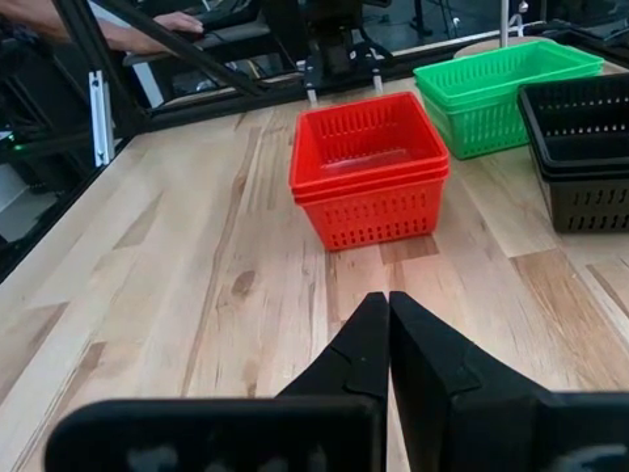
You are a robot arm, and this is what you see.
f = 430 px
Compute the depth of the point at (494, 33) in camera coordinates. 724 millimetres
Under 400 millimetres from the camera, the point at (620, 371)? yes
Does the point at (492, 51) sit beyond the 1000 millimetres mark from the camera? no
